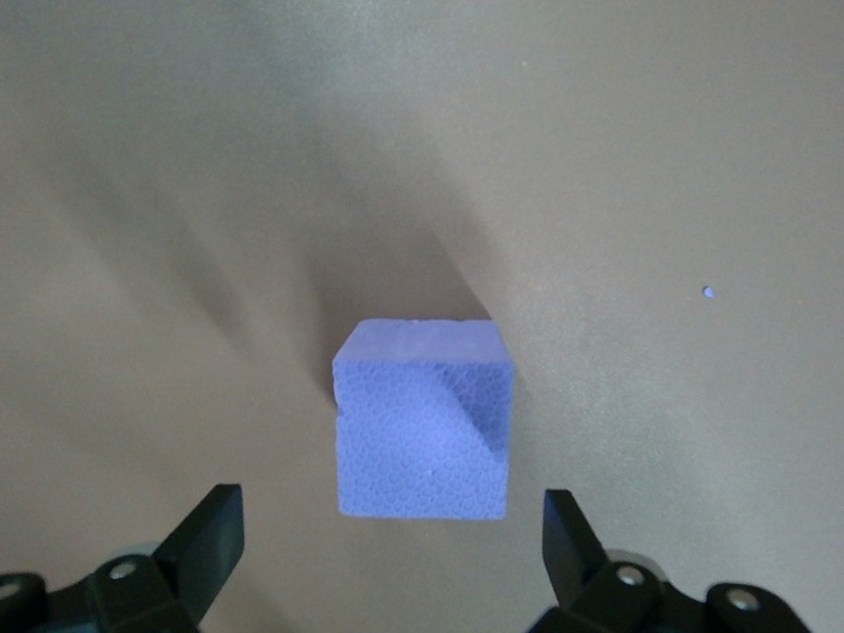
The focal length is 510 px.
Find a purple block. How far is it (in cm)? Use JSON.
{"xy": [423, 388], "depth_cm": 16.8}
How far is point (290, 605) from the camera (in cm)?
26.4
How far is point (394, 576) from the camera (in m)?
0.258
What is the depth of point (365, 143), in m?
0.206
